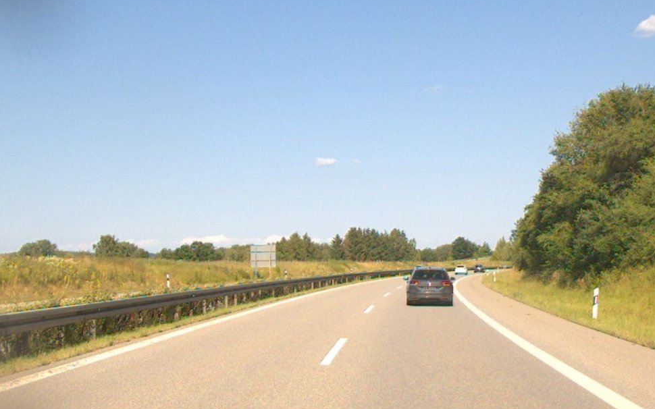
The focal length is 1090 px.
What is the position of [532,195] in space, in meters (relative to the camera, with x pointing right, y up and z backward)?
(15.00, 0.68, -78.95)

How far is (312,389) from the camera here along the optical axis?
13.2 m

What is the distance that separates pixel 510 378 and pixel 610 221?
1573 inches

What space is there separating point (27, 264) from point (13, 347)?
54.3 metres

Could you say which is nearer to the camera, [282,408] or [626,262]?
[282,408]

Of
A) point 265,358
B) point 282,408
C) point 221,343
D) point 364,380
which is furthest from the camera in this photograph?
point 221,343

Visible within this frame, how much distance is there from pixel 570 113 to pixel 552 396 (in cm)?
5513

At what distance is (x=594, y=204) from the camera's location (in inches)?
2203

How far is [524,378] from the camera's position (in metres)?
14.6

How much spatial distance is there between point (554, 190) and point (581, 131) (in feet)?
19.3

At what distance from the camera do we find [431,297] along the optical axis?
38946mm

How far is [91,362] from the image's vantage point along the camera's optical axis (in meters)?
16.6

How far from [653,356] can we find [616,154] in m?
38.8

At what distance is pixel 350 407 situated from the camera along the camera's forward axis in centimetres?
1159

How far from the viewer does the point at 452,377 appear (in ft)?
48.3

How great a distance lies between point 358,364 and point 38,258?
6378 cm

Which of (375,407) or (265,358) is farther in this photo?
(265,358)

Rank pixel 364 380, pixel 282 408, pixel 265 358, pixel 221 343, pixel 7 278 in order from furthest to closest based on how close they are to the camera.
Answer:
1. pixel 7 278
2. pixel 221 343
3. pixel 265 358
4. pixel 364 380
5. pixel 282 408

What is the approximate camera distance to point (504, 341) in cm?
2186

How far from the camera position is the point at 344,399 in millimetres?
12266

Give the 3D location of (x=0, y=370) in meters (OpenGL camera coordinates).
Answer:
(-4.42, -2.14, -15.07)

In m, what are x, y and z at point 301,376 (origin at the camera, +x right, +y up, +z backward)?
(-0.35, -2.22, -14.77)
